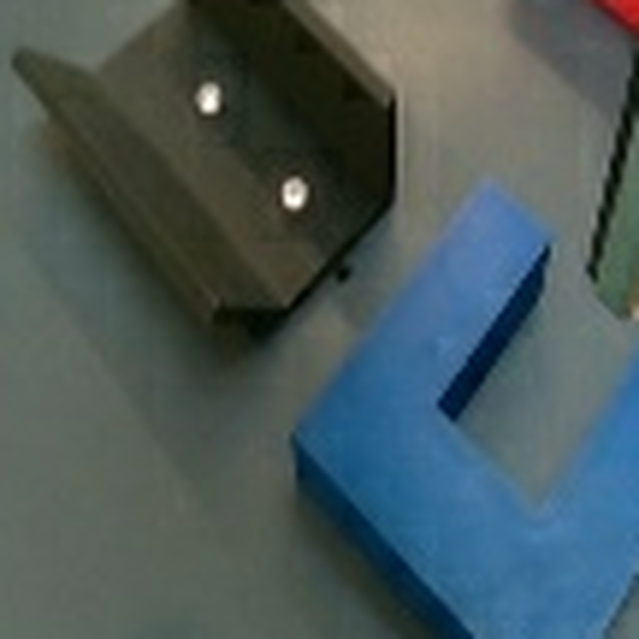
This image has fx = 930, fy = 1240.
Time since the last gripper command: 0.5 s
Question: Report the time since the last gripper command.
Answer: 0.5 s

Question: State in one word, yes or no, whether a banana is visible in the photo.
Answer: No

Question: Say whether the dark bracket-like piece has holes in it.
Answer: Yes, it has holes.

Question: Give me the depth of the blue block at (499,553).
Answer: 27.1 cm

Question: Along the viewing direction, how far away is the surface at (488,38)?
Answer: 38.6 cm

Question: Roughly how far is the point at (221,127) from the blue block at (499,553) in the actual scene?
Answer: 17.1 cm

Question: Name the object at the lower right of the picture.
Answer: A blue U-shaped block

